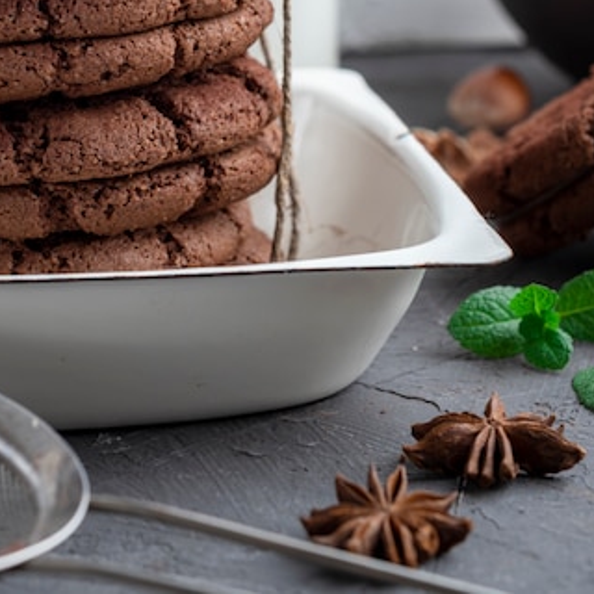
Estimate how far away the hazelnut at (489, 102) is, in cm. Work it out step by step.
Opposite edges: (446, 101), (531, 101)
True size ≈ 2.4 cm
Size in pixels = 531 - 446 = 85 px
Focal length ≈ 2590 px
Depth = focal length × true size / size in pixels = 2590 × 2.4 / 85 = 73.1 cm
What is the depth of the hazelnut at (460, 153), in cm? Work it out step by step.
Opposite edges: (415, 138), (499, 138)
True size ≈ 2.1 cm
Size in pixels = 499 - 415 = 84 px
Depth = focal length × true size / size in pixels = 2590 × 2.1 / 84 = 64.8 cm
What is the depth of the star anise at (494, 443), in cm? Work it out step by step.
Opposite edges: (407, 460), (562, 427)
True size ≈ 3.0 cm
Size in pixels = √((562 - 407)² + (460 - 427)²) = 158 px
Depth = focal length × true size / size in pixels = 2590 × 3.0 / 158 = 49.2 cm
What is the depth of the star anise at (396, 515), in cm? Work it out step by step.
Opposite edges: (312, 509), (456, 545)
True size ≈ 2.6 cm
Size in pixels = √((456 - 312)² + (545 - 509)²) = 148 px
Depth = focal length × true size / size in pixels = 2590 × 2.6 / 148 = 45.5 cm
